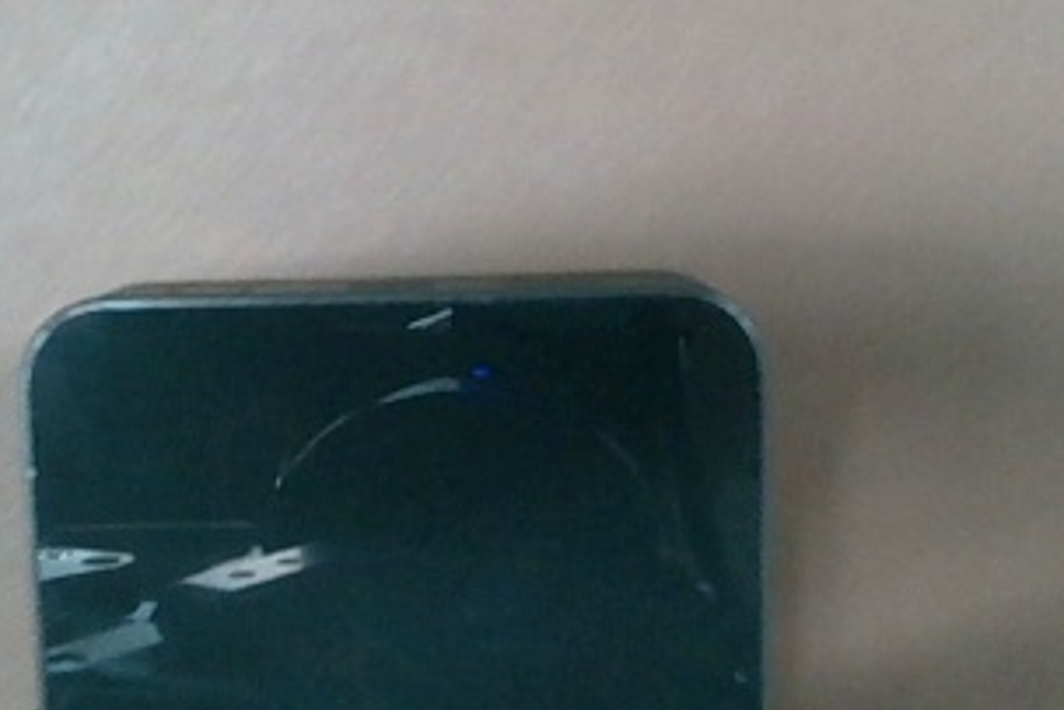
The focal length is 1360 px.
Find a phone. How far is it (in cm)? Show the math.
Pixel: (407, 578)
Edge pixels: (42, 693), (760, 678)
Size in pixels = √((760 - 42)² + (693 - 678)²) = 718 px
Physical size ≈ 7.2 cm
Distance from the camera = focal length · physical size / size in pixels = 1360 · 7.2 / 718 = 13.6 cm
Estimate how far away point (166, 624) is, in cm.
13.4
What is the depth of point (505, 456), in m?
0.13
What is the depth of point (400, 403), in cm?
13.4
